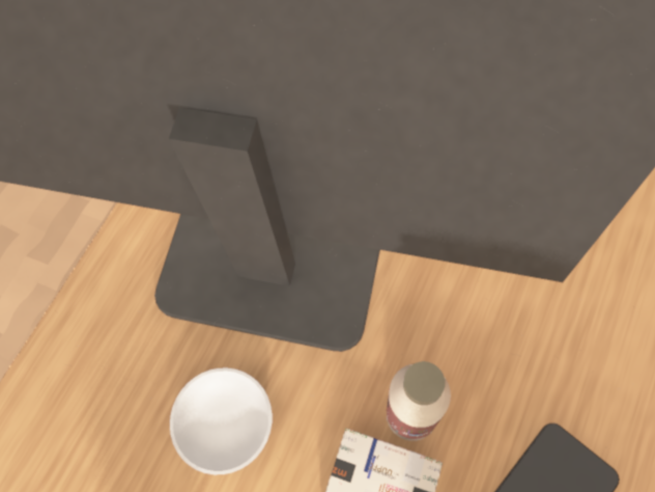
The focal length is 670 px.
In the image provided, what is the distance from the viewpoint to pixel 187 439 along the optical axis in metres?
0.63

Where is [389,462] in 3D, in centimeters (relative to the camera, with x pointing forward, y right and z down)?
(59.9, 5.4, 19.0)

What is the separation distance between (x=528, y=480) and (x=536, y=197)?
0.920 ft

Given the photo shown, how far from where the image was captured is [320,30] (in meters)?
0.35

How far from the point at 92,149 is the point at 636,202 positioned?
0.55 m

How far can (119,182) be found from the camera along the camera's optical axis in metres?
0.60

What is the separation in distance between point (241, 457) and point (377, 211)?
26.6cm

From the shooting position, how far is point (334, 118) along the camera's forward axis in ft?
1.40

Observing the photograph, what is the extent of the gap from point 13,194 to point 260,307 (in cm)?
121.7

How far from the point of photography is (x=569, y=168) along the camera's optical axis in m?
0.42

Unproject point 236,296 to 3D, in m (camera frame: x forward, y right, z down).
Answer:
(0.684, -0.093, 0.051)

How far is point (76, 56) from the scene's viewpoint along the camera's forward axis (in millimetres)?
423

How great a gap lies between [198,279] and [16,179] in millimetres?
204

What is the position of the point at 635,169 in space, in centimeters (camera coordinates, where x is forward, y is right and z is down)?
(40.9, 18.6, -4.6)

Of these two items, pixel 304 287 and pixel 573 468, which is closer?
pixel 573 468

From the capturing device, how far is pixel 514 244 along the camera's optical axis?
0.54m

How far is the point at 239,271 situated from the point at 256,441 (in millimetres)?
165

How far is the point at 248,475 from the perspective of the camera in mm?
627

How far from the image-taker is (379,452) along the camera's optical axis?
603 mm
